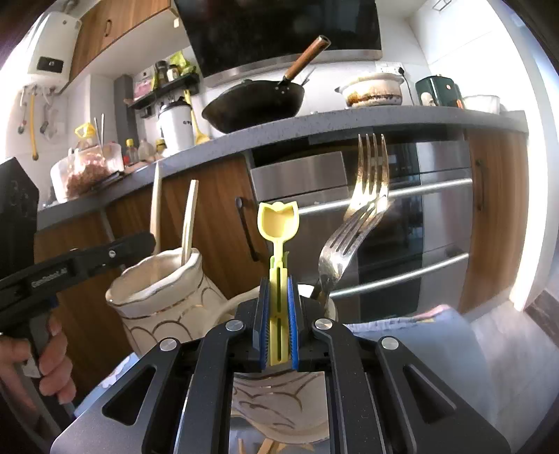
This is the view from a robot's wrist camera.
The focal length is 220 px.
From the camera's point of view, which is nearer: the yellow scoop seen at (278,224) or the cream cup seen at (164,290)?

cream cup

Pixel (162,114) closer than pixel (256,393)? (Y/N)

N

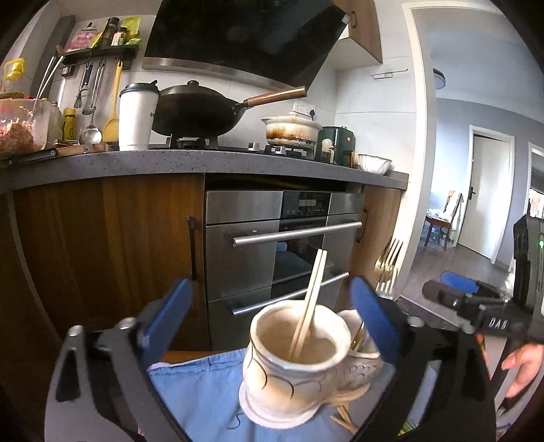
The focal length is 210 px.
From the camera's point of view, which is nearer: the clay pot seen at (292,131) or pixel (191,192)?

pixel (191,192)

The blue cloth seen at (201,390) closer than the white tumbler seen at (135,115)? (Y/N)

Y

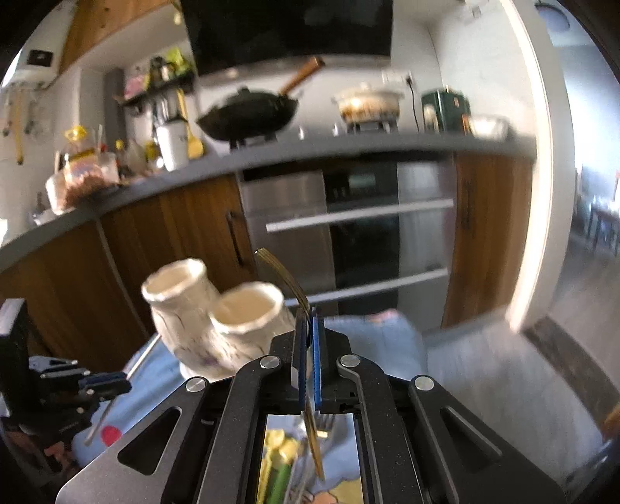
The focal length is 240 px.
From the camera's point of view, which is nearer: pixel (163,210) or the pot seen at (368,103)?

pixel (163,210)

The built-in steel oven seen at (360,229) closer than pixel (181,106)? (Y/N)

Y

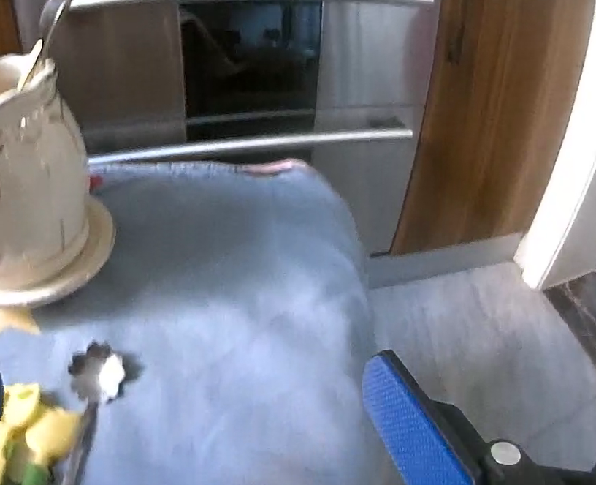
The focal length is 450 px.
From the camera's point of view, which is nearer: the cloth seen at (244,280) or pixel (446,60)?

cloth seen at (244,280)

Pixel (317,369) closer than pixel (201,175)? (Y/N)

Y

